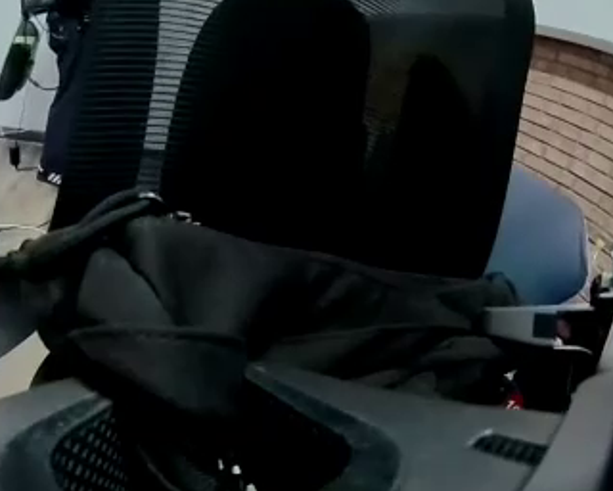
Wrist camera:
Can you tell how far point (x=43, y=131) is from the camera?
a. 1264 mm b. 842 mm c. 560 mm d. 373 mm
a
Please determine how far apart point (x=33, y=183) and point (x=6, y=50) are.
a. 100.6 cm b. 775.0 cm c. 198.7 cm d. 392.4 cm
a
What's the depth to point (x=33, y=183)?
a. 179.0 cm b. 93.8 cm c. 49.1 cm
b
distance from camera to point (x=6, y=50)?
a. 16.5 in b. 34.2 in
b
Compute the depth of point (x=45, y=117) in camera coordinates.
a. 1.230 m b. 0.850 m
a
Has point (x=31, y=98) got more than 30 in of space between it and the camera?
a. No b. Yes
b
